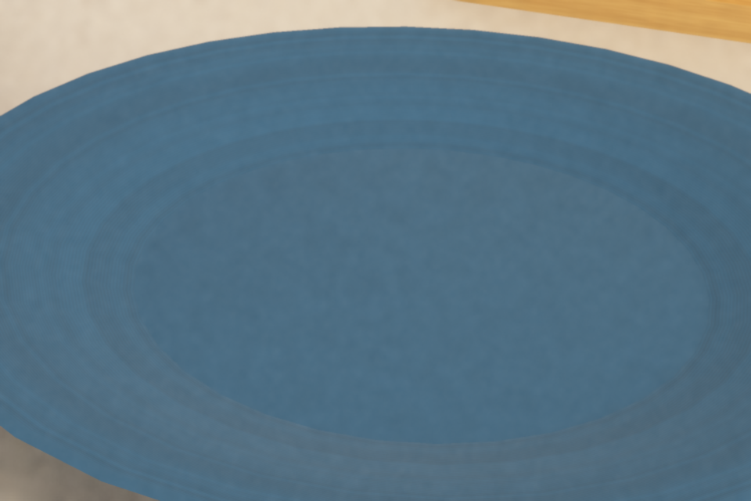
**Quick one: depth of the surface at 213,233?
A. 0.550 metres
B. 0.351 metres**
B. 0.351 metres

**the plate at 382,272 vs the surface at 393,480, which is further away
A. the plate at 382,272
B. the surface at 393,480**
A. the plate at 382,272

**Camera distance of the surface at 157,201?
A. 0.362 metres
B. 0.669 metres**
A. 0.362 metres

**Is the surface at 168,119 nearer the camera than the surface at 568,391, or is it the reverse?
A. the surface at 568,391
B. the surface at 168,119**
A. the surface at 568,391

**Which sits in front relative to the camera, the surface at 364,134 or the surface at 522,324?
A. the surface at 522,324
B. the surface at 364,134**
A. the surface at 522,324

